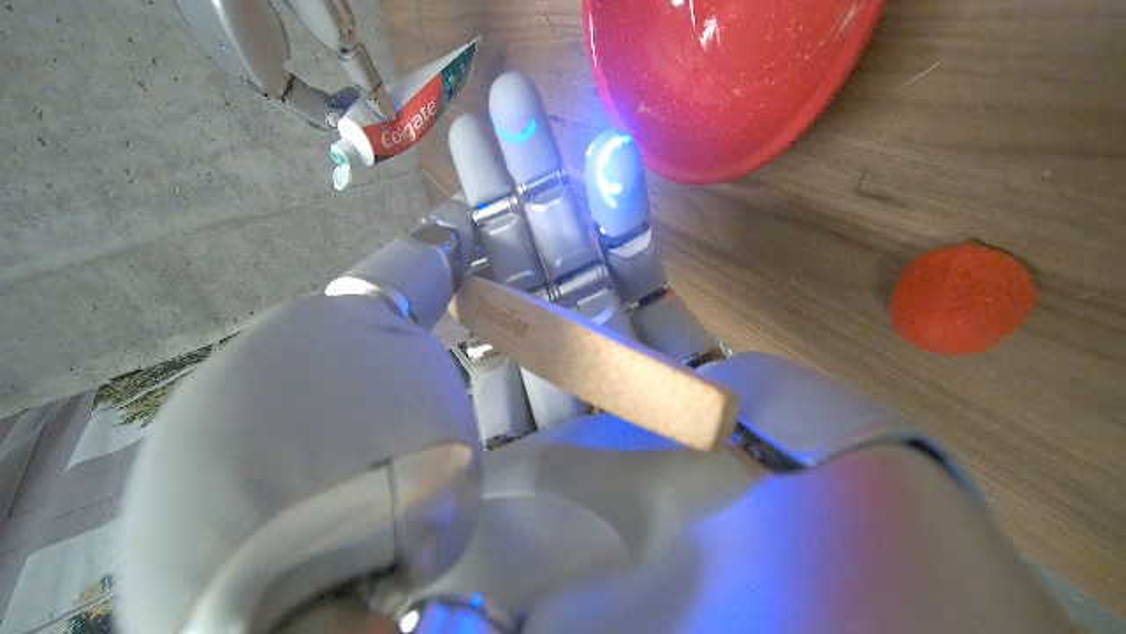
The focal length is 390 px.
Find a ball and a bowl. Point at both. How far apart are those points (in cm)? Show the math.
Ball: pixel (963, 294), depth ≈ 15.1 cm
Bowl: pixel (739, 71), depth ≈ 22.4 cm
Offset across the image ≈ 13.2 cm
Depth offset = 22.4 − 15.1 = 7.3 cm
Straight-line distance = √(offset across the image² + depth offset²) = √(13.2² + 7.3²) = 15.1 cm
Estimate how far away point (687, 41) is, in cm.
23.9
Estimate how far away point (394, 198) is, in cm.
93.1
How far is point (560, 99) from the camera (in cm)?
38.0
